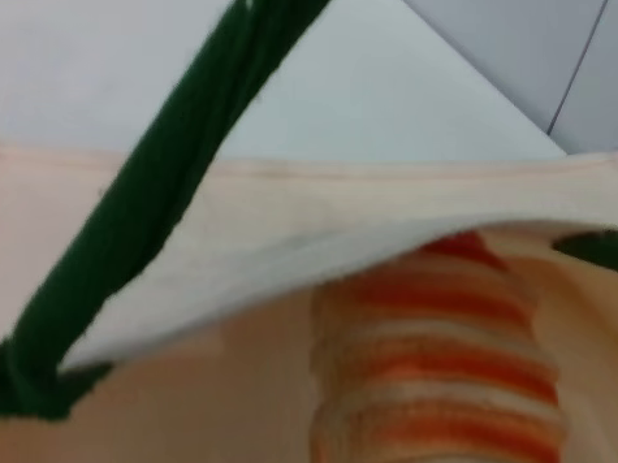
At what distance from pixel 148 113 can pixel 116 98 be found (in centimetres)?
2.5

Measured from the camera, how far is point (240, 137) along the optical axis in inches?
18.26

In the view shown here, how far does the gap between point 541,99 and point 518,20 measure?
0.178ft

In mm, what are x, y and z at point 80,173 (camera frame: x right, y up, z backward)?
(-124, 31, -421)

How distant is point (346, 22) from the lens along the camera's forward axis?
581 mm

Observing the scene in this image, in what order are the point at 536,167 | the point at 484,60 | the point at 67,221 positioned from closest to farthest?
the point at 67,221 < the point at 536,167 < the point at 484,60

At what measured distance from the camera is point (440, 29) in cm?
59.0

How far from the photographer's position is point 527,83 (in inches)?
20.52

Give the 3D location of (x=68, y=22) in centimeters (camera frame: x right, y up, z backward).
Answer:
(-16.4, 14.3, -53.3)

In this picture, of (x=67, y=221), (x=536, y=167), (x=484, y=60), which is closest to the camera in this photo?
(x=67, y=221)

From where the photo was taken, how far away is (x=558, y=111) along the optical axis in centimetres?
50.0

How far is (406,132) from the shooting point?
1.601 ft

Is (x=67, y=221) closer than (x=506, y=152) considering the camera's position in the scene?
Yes

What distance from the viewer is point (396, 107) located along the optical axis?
1.660 feet

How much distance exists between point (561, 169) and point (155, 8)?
301 millimetres

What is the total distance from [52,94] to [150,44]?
3.30 inches

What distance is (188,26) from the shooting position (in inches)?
21.59

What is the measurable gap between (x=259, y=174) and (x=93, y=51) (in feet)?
0.54

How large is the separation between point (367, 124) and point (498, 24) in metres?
0.12

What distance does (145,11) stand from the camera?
1.826 ft

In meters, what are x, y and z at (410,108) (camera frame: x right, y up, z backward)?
(0.065, 0.079, -0.508)

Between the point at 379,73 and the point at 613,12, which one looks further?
the point at 379,73
